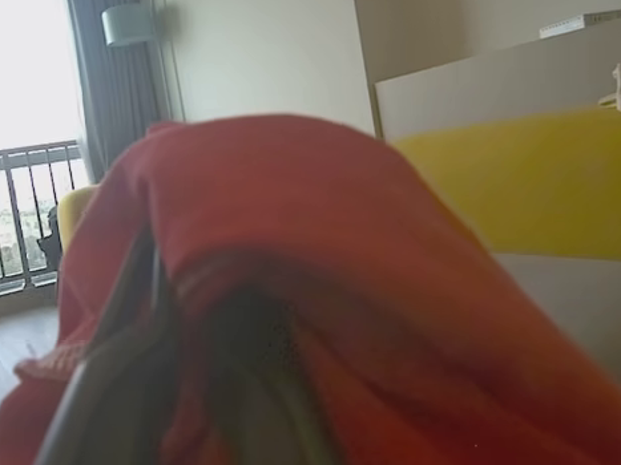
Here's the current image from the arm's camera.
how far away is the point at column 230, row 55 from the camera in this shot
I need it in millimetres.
3013 mm.
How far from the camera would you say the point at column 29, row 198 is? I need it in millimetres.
3481 mm.
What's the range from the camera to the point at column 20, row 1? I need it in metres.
3.381 m.
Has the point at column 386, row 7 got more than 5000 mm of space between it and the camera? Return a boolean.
False
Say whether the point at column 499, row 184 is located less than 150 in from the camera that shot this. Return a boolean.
True
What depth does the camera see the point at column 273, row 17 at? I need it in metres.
2.702 m.
